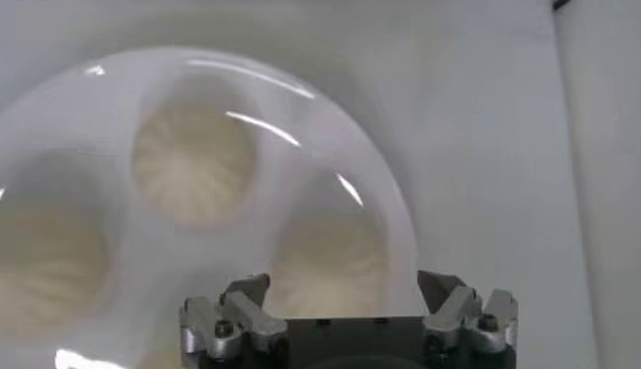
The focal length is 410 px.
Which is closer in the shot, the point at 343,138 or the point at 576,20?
the point at 343,138

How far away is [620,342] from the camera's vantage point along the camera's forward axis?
32.3cm

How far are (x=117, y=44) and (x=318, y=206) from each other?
7.67 inches

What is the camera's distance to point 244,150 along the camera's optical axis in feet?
0.980

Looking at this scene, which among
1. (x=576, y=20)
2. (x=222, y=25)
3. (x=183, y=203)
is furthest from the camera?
(x=576, y=20)

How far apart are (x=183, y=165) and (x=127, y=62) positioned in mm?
81

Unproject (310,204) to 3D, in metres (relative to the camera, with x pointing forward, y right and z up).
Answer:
(0.301, -0.008, -0.015)

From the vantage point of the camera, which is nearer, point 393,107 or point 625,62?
point 393,107

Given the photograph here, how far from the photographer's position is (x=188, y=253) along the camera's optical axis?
0.285 meters

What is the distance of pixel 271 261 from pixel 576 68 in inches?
12.91

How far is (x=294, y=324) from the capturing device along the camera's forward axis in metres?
0.161

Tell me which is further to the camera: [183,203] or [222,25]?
[222,25]

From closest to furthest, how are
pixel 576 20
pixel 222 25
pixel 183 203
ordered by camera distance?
1. pixel 183 203
2. pixel 222 25
3. pixel 576 20

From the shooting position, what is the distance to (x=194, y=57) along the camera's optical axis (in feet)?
0.952

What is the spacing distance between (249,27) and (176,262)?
7.54 inches

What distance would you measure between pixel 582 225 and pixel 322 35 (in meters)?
0.278

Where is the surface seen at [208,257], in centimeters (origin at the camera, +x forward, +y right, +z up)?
(28.7, -7.9, -5.2)

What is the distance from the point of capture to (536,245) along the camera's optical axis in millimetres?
333

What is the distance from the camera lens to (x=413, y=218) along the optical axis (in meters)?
0.320

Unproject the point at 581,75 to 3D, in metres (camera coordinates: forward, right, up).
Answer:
(0.369, 0.243, 0.101)

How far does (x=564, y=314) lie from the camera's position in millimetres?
325

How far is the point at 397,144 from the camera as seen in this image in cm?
33.1

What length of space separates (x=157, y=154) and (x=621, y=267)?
38.5 centimetres
